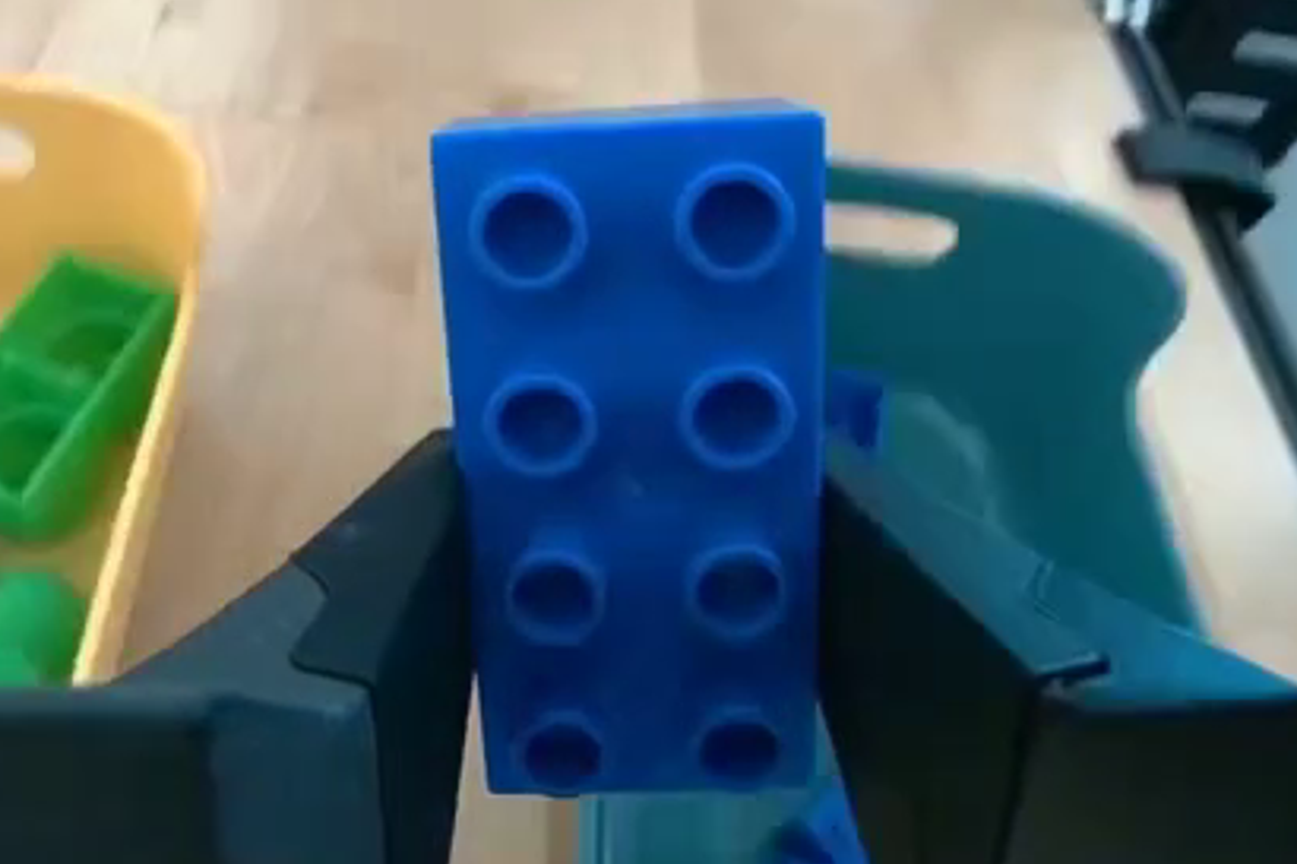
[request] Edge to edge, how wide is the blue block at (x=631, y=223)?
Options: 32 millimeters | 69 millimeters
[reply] 32 millimeters
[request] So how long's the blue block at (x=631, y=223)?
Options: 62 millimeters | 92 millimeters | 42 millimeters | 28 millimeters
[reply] 62 millimeters
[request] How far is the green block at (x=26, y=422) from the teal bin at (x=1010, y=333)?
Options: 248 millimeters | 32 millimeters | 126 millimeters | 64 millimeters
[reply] 248 millimeters
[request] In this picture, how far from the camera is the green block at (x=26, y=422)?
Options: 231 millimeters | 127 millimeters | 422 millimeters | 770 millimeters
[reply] 231 millimeters
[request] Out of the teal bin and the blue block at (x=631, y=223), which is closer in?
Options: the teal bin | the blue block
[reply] the blue block
